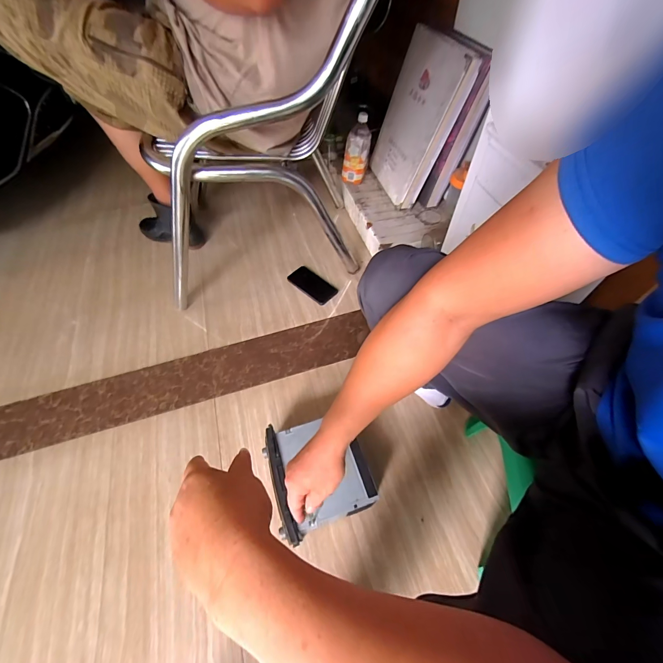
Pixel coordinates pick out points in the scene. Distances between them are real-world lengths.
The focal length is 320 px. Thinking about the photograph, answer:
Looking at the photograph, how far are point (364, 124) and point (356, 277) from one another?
23.64 inches

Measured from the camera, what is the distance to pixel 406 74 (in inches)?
41.83

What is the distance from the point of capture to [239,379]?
33.76 inches

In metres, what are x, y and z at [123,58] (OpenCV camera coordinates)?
(-0.371, -0.486, 0.566)

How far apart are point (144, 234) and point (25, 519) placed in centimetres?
93.0

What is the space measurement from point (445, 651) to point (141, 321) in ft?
3.398

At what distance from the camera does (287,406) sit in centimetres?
81.1

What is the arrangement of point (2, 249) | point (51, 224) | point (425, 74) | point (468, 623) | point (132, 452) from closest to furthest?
point (468, 623) → point (132, 452) → point (425, 74) → point (2, 249) → point (51, 224)

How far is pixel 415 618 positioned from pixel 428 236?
0.986 metres

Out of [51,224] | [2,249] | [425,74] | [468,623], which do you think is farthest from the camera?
[51,224]

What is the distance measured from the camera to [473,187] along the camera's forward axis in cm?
71.3

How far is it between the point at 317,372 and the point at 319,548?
1.289 feet

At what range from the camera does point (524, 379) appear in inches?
16.16

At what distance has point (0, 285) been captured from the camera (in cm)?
112.7

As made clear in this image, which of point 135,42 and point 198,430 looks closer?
point 135,42

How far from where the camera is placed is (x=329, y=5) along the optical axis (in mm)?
609

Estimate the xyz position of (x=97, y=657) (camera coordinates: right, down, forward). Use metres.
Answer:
(-0.418, 0.582, 0.567)

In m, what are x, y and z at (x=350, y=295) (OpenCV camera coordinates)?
(0.063, -0.118, 1.049)

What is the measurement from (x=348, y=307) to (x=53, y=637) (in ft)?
3.134

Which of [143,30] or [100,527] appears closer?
[143,30]

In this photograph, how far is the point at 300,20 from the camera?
0.601 metres

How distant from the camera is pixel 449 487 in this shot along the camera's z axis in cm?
69.6

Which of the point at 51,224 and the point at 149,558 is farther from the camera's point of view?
the point at 51,224
